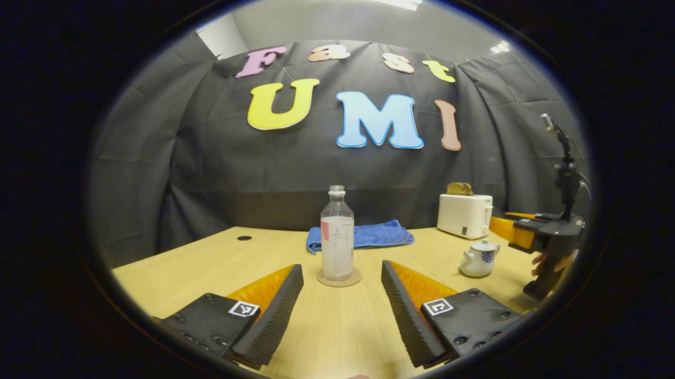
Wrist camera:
Query: Range to the folded blue towel at (377, 235)? Answer in a sentence.
Result: The depth is 54.7 cm.
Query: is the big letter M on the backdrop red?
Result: No, the big M is blue.
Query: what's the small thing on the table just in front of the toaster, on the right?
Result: It's a small white teapot-like pot with a lid.
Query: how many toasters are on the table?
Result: There is one toaster on the table.
Query: The point at (434, 225) farther than the round coaster at (339, 279) by? Tell me briefly.
Result: 36.9 cm.
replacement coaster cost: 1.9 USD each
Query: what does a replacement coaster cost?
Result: 1.9 USD each
Query: So how far away from us is the bottle at (337, 239) in this picture? Tell me briefly.
Result: 29.1 cm, roughly.
